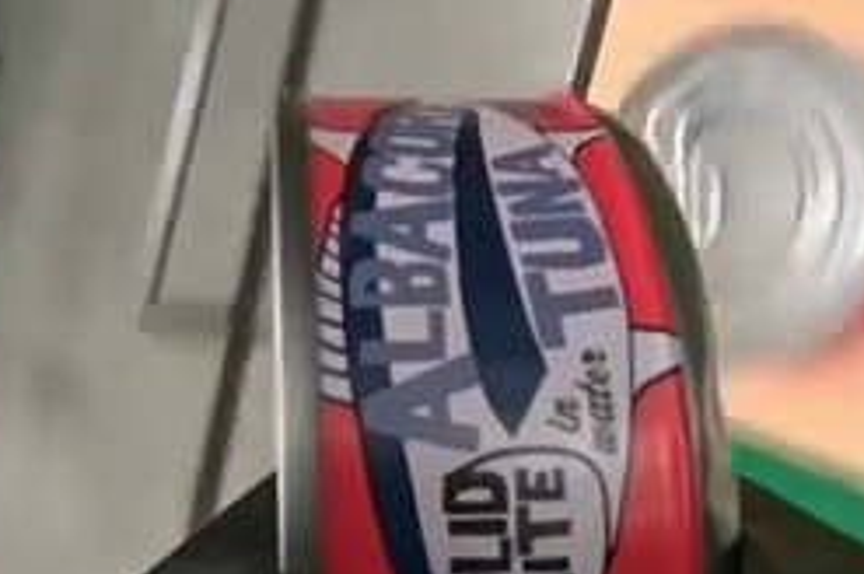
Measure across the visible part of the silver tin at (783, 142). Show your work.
Physical span ≈ 7.9 cm
Opposite edges: (735, 27), (862, 330)
Apparent span = √((862 − 735)² + (330 − 27)²) = 329 px
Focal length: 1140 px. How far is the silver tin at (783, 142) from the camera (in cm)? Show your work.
Depth = focal length × physical span ÷ apparent span = 1140 × 7.9 ÷ 329 = 27.4 cm
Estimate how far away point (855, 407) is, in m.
0.287
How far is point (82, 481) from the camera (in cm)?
224.4
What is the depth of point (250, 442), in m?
1.893
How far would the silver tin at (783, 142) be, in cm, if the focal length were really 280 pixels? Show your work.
Depth = focal length × physical span ÷ apparent span = 280 × 7.9 ÷ 329 = 6.7 cm
